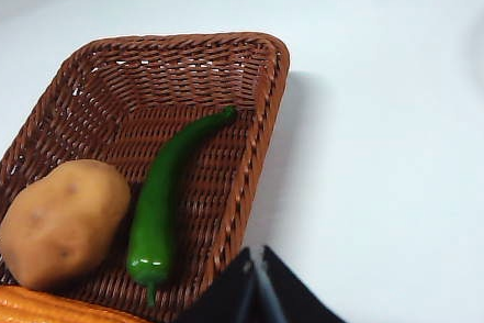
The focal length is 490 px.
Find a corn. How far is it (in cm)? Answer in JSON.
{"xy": [10, 320], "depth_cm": 28.2}
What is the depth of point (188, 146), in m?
0.375
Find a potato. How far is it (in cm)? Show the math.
Location: (58, 225)
Edges: (38, 180), (95, 267)
Apparent size = √((95 - 38)² + (267 - 180)²) = 104 px
Physical size ≈ 6.8 cm
Depth = focal length · physical size / apparent size = 490 · 6.8 / 104 = 32.0 cm
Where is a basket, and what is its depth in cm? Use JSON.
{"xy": [120, 97], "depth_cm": 44.3}
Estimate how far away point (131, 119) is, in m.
0.439
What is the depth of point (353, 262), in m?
0.325
